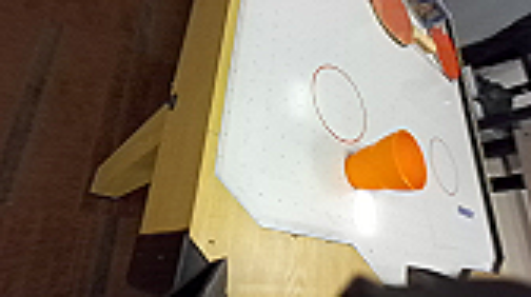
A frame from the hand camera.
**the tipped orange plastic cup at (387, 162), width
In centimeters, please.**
Approximately 6.2 centimeters.

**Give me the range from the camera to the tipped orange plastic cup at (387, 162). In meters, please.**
Approximately 0.340 meters.

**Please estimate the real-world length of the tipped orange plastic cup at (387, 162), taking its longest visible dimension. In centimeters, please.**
Approximately 10.0 centimeters.

